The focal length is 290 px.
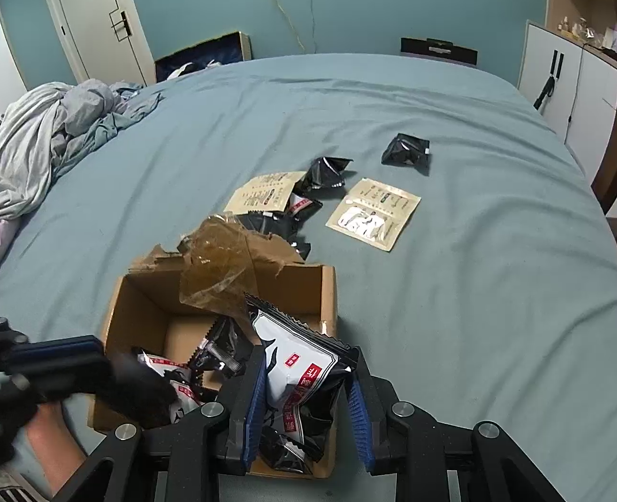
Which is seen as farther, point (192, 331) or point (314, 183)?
point (314, 183)

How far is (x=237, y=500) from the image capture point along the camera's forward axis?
0.529 ft

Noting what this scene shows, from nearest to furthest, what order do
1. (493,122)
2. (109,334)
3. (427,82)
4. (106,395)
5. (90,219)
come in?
(106,395), (109,334), (90,219), (493,122), (427,82)

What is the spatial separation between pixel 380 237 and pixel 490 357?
15.9 centimetres

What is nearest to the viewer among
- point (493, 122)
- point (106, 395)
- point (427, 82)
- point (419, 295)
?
point (106, 395)

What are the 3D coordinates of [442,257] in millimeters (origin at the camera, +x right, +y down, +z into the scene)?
(133, 4, 273)

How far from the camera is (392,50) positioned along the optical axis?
4.477 ft

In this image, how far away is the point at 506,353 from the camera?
0.666 feet

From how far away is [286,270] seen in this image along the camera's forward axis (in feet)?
0.659

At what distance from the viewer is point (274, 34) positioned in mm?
1435

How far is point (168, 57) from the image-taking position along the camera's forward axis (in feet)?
5.033

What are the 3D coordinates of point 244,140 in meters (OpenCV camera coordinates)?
(-0.104, -0.185, 0.456)

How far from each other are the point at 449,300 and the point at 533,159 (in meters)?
0.341

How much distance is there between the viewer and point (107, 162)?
1.721 ft

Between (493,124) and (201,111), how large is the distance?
60.1 cm

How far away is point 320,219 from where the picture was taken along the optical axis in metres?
0.323

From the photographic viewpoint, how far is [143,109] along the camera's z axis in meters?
0.682

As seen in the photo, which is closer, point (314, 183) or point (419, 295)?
point (419, 295)

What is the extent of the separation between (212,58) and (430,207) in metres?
1.815

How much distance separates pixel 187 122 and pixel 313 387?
2.040 feet

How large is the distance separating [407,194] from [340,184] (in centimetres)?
8.0

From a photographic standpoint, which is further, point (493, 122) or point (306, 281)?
point (493, 122)

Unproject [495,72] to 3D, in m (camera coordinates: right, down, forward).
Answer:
(1.089, -1.087, 1.241)
